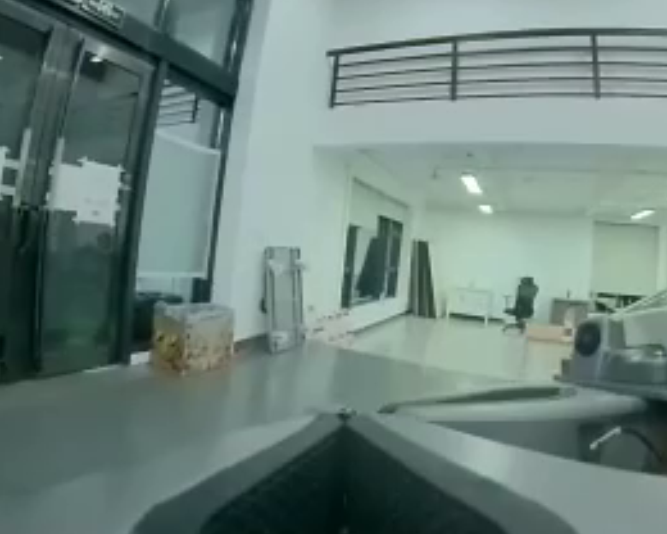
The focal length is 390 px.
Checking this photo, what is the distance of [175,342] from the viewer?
287.6 centimetres

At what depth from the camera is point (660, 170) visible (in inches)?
140.21

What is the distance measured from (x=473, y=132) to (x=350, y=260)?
3129mm

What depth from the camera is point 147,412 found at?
2.177 meters

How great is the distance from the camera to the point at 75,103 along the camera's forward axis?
2186 mm

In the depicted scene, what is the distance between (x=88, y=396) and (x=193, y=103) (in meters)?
2.556

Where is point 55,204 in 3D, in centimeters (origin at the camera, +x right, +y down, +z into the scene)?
(-182.9, -38.0, 221.2)

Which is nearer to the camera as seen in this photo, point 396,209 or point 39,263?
point 39,263

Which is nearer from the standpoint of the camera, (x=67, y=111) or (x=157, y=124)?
(x=67, y=111)

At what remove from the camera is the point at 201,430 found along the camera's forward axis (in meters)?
2.105

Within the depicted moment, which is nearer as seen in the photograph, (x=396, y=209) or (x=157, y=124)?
(x=157, y=124)

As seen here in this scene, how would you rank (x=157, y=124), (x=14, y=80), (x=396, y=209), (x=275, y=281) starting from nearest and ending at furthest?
1. (x=14, y=80)
2. (x=157, y=124)
3. (x=275, y=281)
4. (x=396, y=209)

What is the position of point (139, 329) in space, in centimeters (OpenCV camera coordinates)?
(-160.6, 54.1, 304.0)

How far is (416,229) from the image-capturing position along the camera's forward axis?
8572mm

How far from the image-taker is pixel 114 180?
8.464ft

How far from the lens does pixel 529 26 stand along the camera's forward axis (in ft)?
11.393

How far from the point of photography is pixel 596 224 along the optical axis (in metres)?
7.461

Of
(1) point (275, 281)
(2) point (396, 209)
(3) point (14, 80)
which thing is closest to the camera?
(3) point (14, 80)

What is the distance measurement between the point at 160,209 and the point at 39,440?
1996mm

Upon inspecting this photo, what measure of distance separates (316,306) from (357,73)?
9.847ft

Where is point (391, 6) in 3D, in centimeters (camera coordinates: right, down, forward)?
(71.6, -326.7, 418.8)

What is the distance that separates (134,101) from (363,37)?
3.057m

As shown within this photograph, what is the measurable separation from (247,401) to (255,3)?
3777 mm
